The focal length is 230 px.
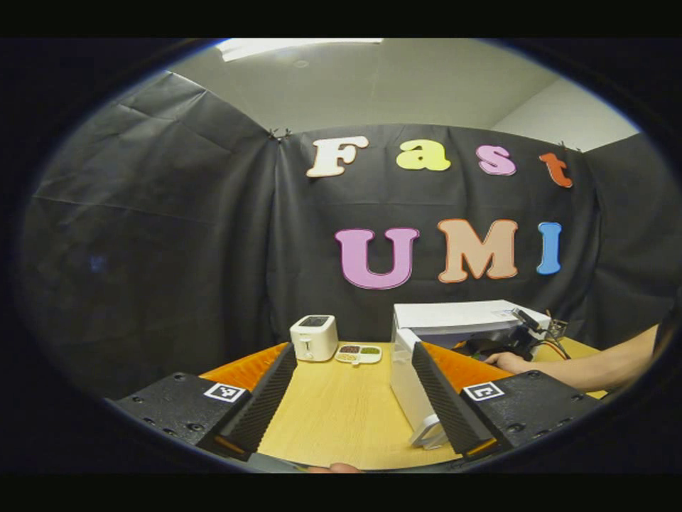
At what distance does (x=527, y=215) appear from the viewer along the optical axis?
67.4 cm

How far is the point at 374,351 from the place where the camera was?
2.584ft

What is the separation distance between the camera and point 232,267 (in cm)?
77.9

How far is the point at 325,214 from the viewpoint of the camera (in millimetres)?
896

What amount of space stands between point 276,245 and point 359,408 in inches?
29.47

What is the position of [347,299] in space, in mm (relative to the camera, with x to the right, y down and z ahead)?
(23, 196, 878)

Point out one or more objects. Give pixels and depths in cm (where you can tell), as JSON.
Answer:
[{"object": "oven door", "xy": [409, 387]}, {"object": "toaster", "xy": [314, 337], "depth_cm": 67.1}, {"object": "small divided dish", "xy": [359, 352], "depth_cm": 78.7}]

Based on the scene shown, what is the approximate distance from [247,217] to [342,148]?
51.3cm

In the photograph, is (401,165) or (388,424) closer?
(388,424)

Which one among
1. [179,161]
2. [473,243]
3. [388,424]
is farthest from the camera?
[473,243]

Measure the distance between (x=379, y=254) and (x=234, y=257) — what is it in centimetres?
55.0

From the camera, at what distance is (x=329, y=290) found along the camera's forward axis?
0.897m

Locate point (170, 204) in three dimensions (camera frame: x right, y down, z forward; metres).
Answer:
(-0.522, -0.180, 0.531)

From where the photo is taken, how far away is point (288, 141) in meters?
0.946

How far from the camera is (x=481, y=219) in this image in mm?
739

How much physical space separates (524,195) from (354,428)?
108.5cm

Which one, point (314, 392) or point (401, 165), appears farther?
point (401, 165)

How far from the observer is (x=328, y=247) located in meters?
0.894
